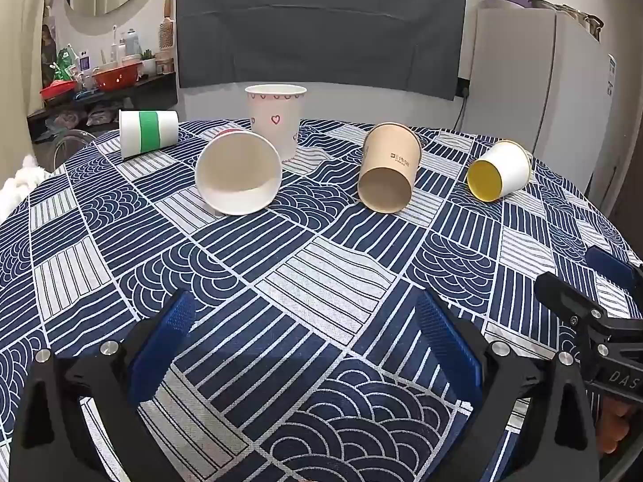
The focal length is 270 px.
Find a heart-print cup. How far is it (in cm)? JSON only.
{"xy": [276, 120], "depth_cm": 29.6}
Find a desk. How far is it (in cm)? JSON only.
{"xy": [349, 280], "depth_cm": 18.2}
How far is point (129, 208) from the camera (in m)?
0.238
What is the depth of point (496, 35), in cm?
70.3
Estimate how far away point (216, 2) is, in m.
0.748
